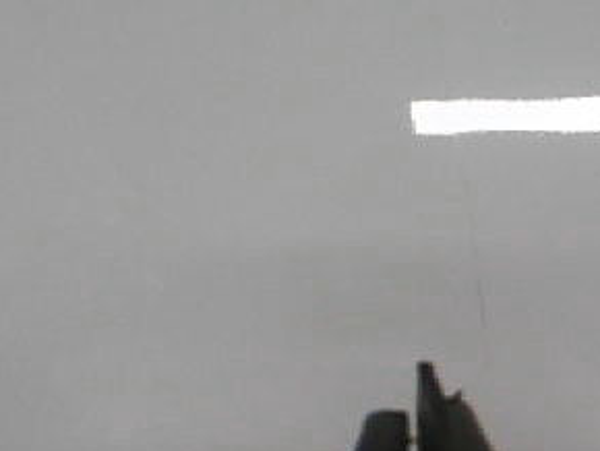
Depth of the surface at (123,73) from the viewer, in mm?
I'd estimate 335 mm.
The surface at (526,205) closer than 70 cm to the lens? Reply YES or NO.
YES
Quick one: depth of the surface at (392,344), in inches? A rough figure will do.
The depth is 12 in.
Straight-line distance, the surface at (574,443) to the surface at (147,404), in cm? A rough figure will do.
roughly 13 cm
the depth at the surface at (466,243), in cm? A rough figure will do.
I'd say 31 cm.
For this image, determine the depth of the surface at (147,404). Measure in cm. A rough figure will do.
It's about 33 cm away.
